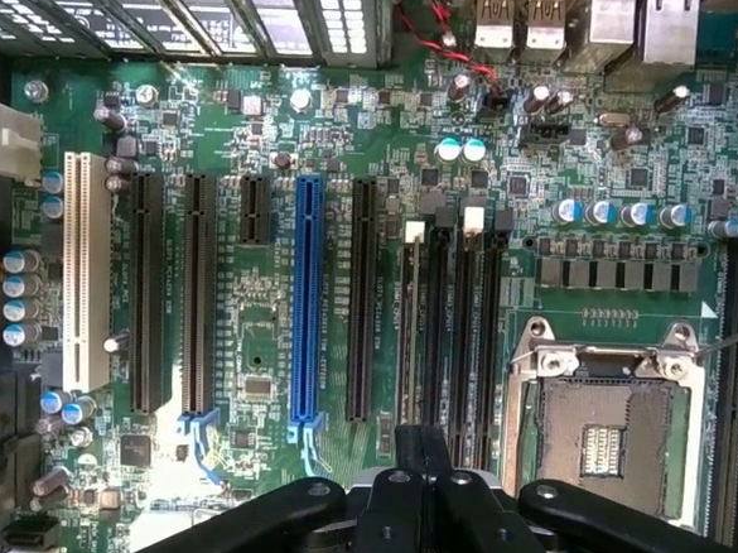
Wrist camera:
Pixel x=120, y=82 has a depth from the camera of 0.19 metres.
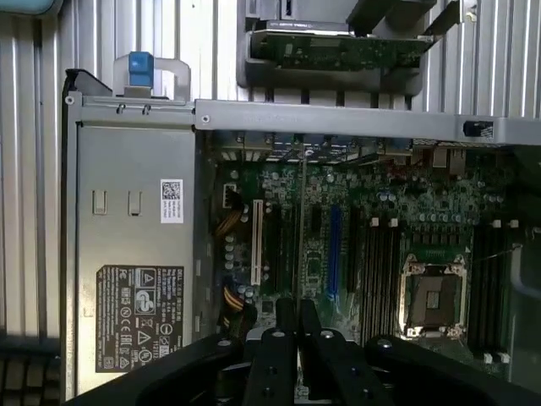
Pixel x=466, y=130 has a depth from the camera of 0.20 metres.
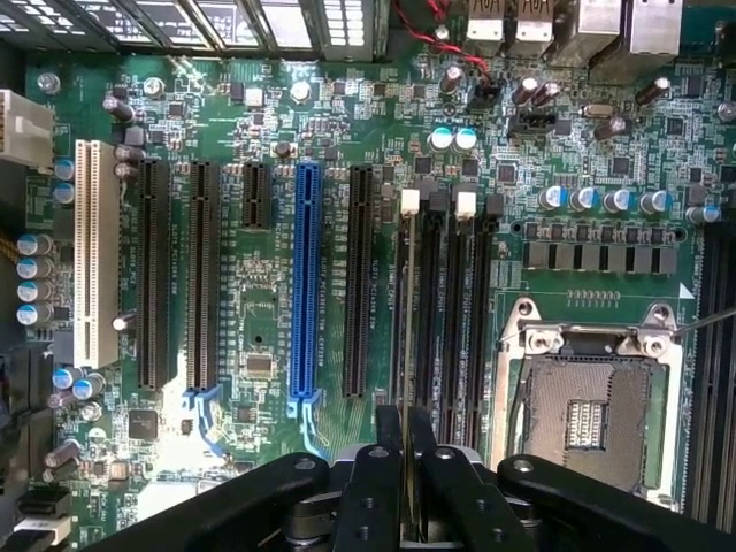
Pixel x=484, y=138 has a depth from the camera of 0.18 metres.
